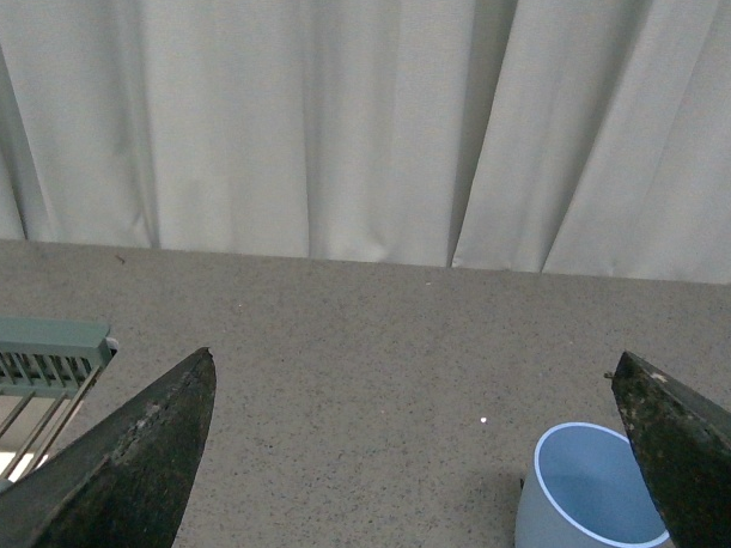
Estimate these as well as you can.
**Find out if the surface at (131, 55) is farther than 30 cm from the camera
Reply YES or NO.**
YES.

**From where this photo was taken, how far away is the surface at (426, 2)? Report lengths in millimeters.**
492 mm.

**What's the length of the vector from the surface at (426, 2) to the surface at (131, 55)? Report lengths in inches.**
13.3 in.

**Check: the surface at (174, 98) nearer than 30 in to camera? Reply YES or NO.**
YES.

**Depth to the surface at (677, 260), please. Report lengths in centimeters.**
64.5 cm.

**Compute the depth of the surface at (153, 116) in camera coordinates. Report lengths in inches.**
22.6 in.

